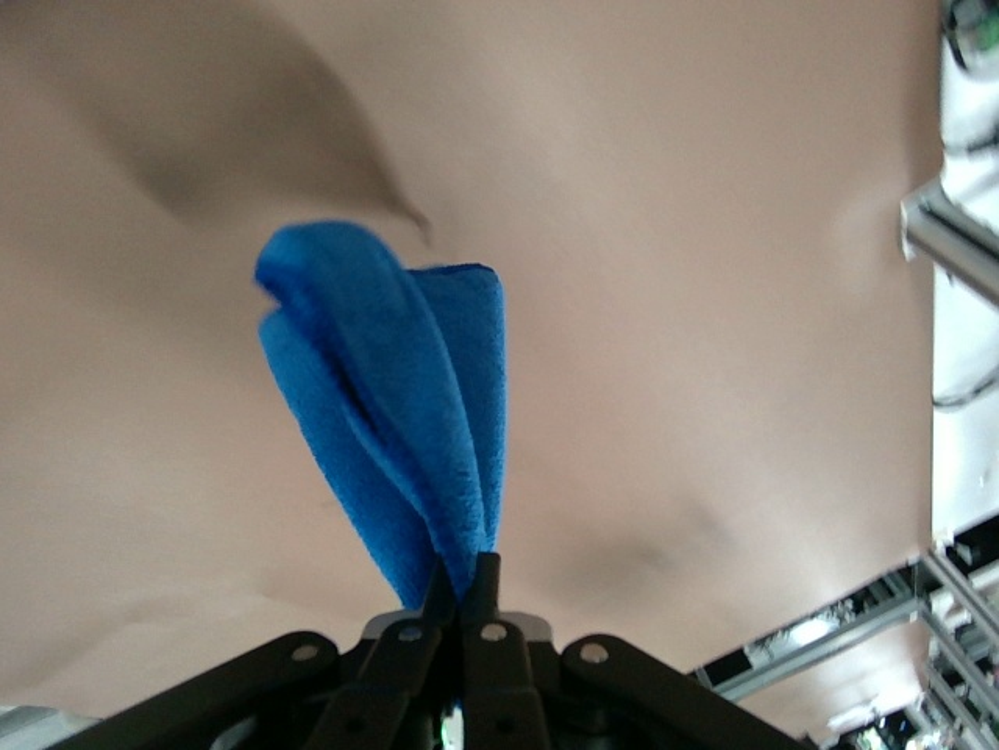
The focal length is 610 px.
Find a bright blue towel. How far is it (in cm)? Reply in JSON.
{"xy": [383, 350], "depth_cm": 16.5}
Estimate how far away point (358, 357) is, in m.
0.164
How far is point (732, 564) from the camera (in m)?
1.146
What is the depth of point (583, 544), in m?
0.891
